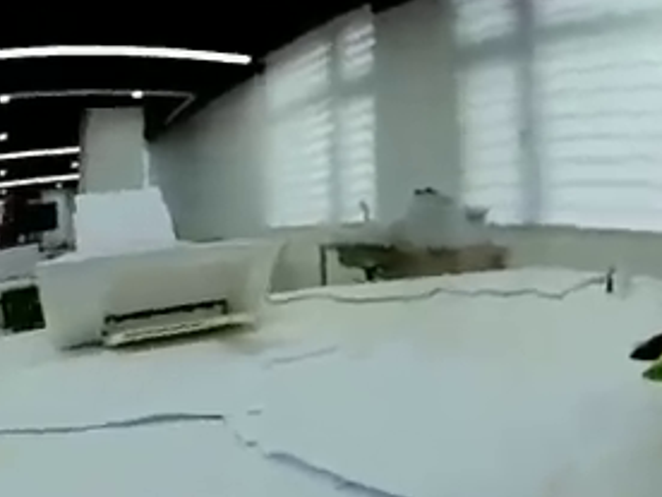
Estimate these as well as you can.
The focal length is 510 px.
**Question:** Say the depth of the spot at column 334, row 466. Use metres.
**Answer:** 0.33 metres

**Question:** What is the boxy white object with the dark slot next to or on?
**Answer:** On the large pale surface

**Question:** closer to camera: pixel column 651, row 176 or pixel column 113, row 97?
**Answer:** pixel column 651, row 176

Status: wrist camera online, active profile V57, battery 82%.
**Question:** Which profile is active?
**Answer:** The active profile is V57.

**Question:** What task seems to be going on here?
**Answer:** It isn't clear, as the view is blurry and nothing is being held or moved in plain sight.

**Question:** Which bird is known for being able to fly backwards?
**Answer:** The hummingbird

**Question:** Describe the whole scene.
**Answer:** This is a blurry view of a bright indoor room with a dark ceiling and long strip lights. A large pale surface with thin dark lines across it fills the foreground, and a boxy white object with a dark slot stands on the left. Large windows with pale blinds line the wall at the back right.

